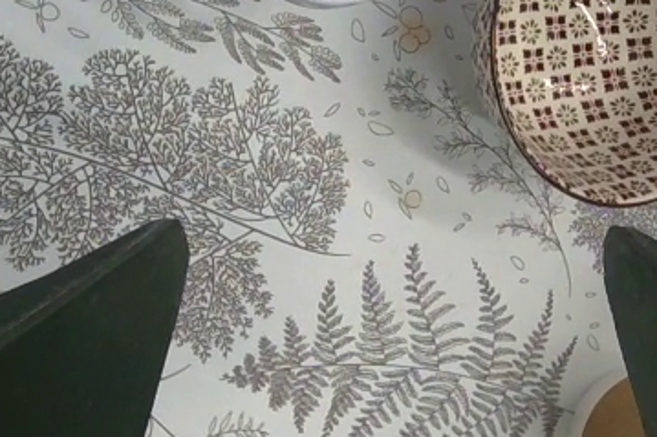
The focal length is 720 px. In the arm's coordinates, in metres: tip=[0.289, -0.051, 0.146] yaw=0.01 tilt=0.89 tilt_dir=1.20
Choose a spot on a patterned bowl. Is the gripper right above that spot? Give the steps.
Patterned bowl: at (615, 48)
Spot straight below the gripper: (254, 180)
Gap right in the picture ≈ 0.150 m
Gap up in the picture ≈ 0.052 m
Picture right, in the arm's axes = (cos(yaw), sin(yaw)) = (cos(0.01), sin(0.01)) = (1.000, 0.010)
Picture up, in the arm's axes = (-sin(yaw), cos(yaw)) = (-0.010, 1.000)
Move = gap right * picture right + gap up * picture up = 0.150 * (1.000, 0.010) + 0.052 * (-0.010, 1.000) = (0.149, 0.053) m
New position = tip + move = (0.289, -0.051) + (0.149, 0.053) = (0.438, 0.002) m
Distance to move = sqrt(0.149^2 + 0.053^2) = 0.158 m
Lined up (within 0.02 m)? 0.158 >= 0.02, so no
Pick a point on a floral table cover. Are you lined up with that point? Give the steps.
Floral table cover: at (53, 79)
Spot straight below the gripper: (254, 180)
Gap right in the picture ≈ -0.067 m
Gap up in the picture ≈ 0.037 m
Picture right, in the arm's axes = (cos(yaw), sin(yaw)) = (cos(0.01), sin(0.01)) = (1.000, 0.010)
Picture up, in the arm's axes = (-sin(yaw), cos(yaw)) = (-0.010, 1.000)
Move = gap right * picture right + gap up * picture up = -0.067 * (1.000, 0.010) + 0.037 * (-0.010, 1.000) = (-0.067, 0.036) m
New position = tip + move = (0.289, -0.051) + (-0.067, 0.036) = (0.222, -0.015) m
Distance to move = sqrt((-0.067)^2 + 0.036^2) = 0.076 m
Lined up (within 0.02 m)? 0.076 >= 0.02, so no
